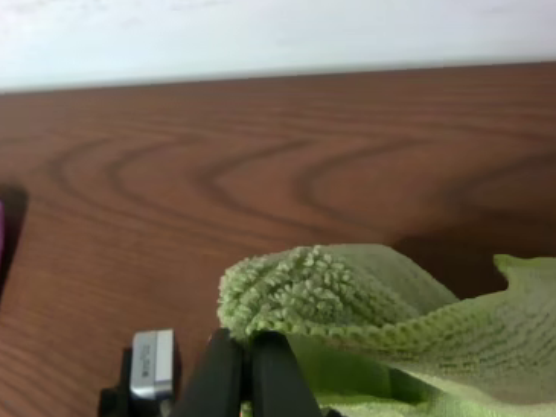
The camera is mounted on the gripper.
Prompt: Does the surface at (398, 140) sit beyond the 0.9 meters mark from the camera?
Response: No

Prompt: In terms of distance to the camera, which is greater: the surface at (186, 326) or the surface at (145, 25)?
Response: surface at (145, 25)

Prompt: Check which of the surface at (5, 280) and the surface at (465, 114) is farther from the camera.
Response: surface at (5, 280)

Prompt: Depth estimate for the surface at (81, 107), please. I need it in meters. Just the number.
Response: 0.53

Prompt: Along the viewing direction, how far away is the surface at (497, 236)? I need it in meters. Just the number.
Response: 0.31

